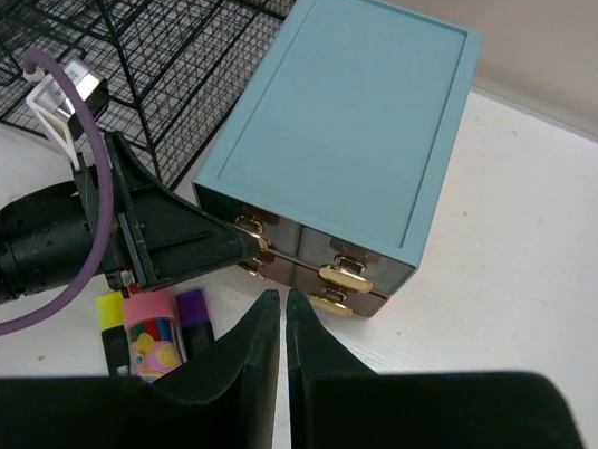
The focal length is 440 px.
Query: Quick one: depth of the spot at pixel (512, 40)? Use a full sentence.
Result: The photo places the spot at pixel (512, 40) at a depth of 50.0 centimeters.
Query: Quick one: depth of the spot at pixel (84, 55)? Use a full sentence.
Result: The photo places the spot at pixel (84, 55) at a depth of 50.5 centimeters.
Query: Quick one: depth of the spot at pixel (359, 266)? Use a full sentence.
Result: The photo places the spot at pixel (359, 266) at a depth of 31.2 centimeters.
